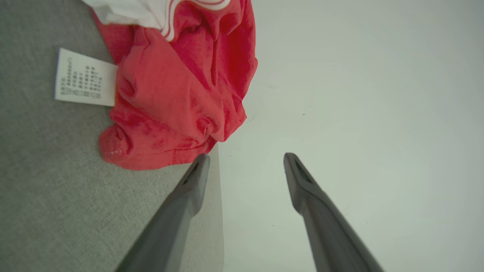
| width of the printed white care label in scene | 3.2 centimetres. |
